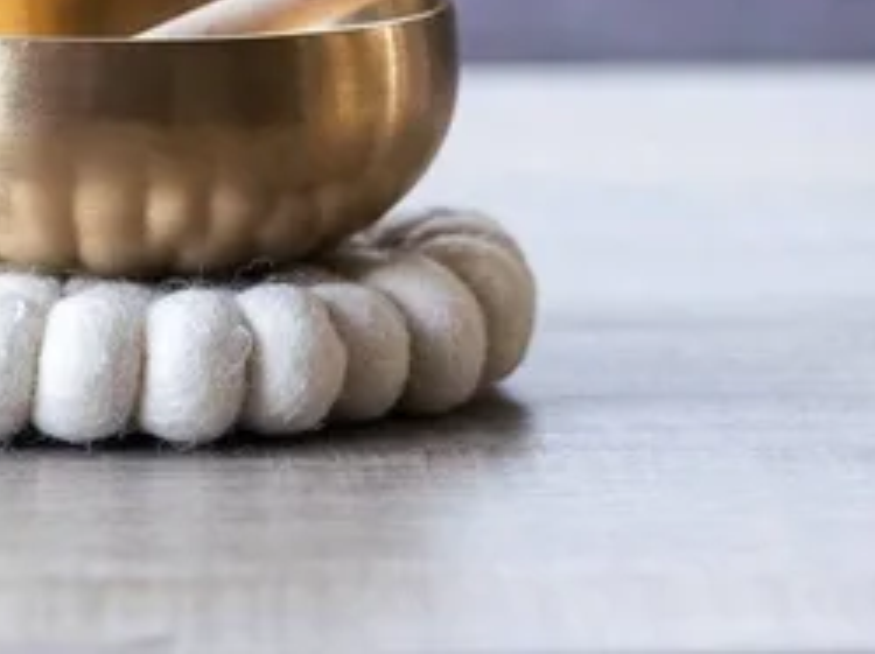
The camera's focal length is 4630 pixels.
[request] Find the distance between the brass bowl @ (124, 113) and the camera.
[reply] 31 in
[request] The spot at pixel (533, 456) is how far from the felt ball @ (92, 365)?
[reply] 3 in
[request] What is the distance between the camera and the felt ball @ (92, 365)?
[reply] 31 in
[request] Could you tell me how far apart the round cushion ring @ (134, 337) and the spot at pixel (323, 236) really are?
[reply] 2 in
